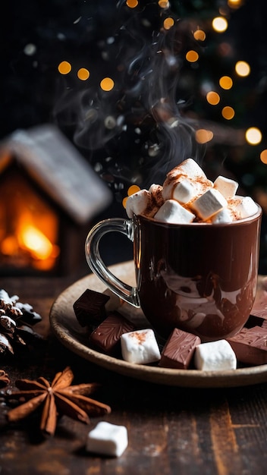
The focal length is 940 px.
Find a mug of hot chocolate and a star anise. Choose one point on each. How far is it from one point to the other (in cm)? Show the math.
Mug of hot chocolate: pixel (187, 253), depth ≈ 58.8 cm
Star anise: pixel (55, 401), depth ≈ 55.4 cm
Difference across the image ≈ 11.8 cm
Depth difference = 58.8 − 55.4 = 3.4 cm
Total distance = √(difference across the image² + depth difference²) = √(11.8² + 3.4²) = 12.3 cm
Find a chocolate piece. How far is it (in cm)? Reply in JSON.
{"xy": [111, 332], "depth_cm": 59.8}
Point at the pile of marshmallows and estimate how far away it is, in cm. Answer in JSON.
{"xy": [191, 198], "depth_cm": 59.6}
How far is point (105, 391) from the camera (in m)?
0.58
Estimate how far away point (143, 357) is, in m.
0.58
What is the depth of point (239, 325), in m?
0.62
